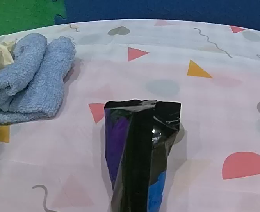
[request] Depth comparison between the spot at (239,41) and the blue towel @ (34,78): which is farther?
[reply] spot at (239,41)
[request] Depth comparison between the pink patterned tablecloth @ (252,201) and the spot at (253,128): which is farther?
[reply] spot at (253,128)
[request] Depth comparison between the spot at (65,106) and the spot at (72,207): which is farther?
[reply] spot at (65,106)
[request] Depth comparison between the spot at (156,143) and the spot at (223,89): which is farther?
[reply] spot at (223,89)
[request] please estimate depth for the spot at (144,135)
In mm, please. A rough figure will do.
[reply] 114
